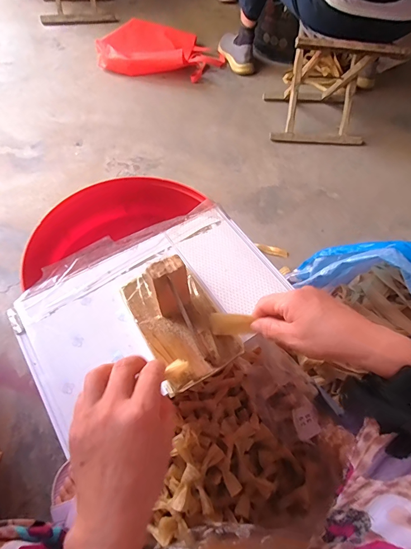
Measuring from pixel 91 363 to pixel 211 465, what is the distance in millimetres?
261

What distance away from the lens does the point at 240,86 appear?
4.274 feet

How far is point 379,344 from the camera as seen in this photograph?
29.9cm

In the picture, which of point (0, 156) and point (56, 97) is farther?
point (56, 97)

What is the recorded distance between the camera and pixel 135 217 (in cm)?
60.9

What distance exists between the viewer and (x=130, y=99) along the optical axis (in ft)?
4.072

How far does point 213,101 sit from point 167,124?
0.693 feet

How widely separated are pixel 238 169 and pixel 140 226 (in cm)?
55.7

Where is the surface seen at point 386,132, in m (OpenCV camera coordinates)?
(0.641, -0.501, 1.218)

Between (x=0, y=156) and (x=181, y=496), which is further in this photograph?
(x=0, y=156)

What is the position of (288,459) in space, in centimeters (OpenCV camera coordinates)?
(13.6, 30.0, 56.0)

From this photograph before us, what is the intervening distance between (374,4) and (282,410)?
98.0 cm

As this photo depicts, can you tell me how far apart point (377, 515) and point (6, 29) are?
1917mm

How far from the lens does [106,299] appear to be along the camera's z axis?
0.421 meters

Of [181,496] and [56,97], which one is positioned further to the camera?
[56,97]

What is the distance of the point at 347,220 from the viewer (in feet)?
3.227

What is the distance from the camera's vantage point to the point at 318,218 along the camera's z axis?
971 millimetres

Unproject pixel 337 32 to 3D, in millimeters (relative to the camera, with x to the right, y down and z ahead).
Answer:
(360, -662, 941)

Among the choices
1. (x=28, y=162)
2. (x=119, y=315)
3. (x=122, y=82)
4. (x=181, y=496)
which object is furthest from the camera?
(x=122, y=82)

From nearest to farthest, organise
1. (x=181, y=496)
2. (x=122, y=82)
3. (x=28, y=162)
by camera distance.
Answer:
(x=181, y=496) < (x=28, y=162) < (x=122, y=82)

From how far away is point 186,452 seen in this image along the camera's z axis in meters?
0.495

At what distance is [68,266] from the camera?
0.446m

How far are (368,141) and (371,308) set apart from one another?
0.716 m
